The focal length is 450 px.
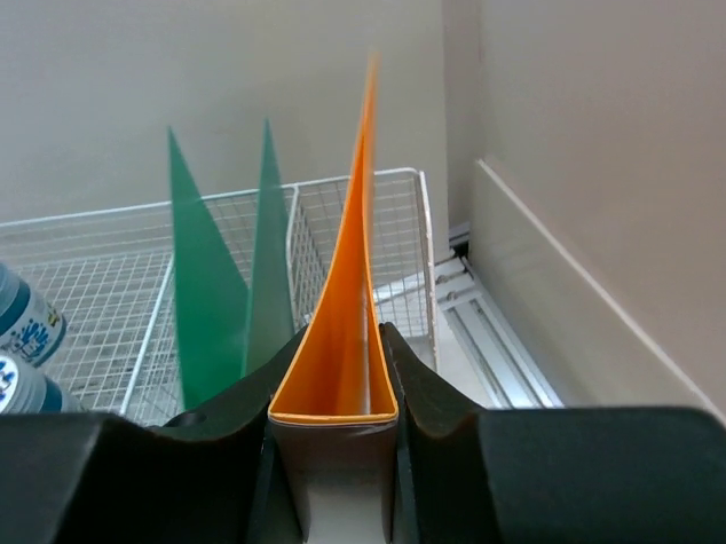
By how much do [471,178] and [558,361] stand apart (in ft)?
0.759

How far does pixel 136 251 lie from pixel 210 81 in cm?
16.3

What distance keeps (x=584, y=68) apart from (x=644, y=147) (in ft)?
0.232

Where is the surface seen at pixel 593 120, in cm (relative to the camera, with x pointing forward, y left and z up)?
(31.2, -16.1, 10.5)

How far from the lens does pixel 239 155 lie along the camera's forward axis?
430mm

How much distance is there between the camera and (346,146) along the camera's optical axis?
458mm

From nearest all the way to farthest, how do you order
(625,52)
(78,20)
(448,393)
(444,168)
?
(448,393), (625,52), (78,20), (444,168)

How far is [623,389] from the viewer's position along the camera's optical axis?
0.381 metres

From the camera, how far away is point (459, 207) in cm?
57.6

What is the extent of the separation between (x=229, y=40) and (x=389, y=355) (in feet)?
1.121

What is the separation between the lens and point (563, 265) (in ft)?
1.346

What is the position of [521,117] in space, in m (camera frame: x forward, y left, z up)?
(0.401, -0.141, 0.138)

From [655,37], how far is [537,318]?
1.010ft

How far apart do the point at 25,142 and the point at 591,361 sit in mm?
521

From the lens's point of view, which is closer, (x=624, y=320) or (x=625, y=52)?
(x=625, y=52)

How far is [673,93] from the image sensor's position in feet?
0.797

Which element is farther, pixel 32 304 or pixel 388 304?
pixel 388 304

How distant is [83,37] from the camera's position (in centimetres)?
32.7

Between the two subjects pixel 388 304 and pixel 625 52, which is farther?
pixel 388 304

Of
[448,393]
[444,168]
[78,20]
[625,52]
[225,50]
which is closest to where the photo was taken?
[448,393]

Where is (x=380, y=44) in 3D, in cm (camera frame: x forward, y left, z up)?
(40.0, -1.6, 20.2)

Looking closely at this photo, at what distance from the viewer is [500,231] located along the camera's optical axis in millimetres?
514

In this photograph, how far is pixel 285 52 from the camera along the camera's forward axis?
380 millimetres
